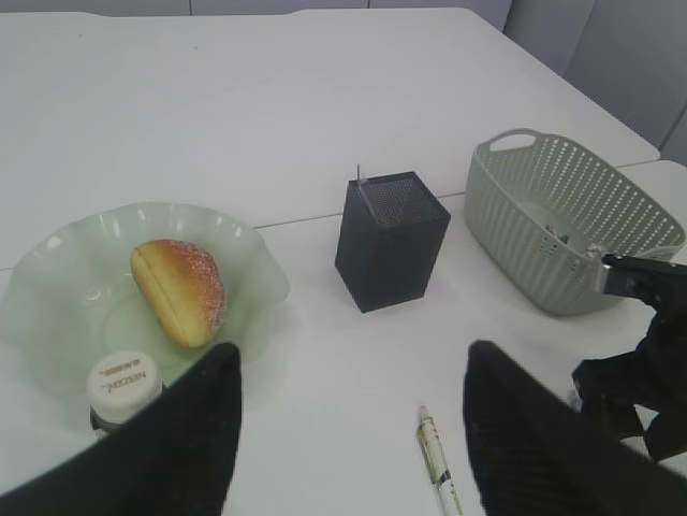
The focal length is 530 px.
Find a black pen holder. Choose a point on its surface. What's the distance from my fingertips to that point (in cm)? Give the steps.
Where the fingertips would meet: at (354, 378), depth ≈ 12.0 cm
Black pen holder: at (394, 223), depth ≈ 44.7 cm
Forward = object depth - fingertip depth = 44.7 - 12.0 = 32.7 cm
Right of the fingertips ≈ 4.0 cm
Down from the fingertips ≈ -4.6 cm
Total distance = sqrt(forward^2 + right^2 + down^2) = sqrt(32.7^2 + 4.0^2 + (-4.6)^2) = 33.3 cm
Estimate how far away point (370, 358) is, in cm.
47.6
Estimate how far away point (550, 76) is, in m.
0.992
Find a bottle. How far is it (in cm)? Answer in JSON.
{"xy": [125, 382], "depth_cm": 25.0}
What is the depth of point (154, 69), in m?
0.813
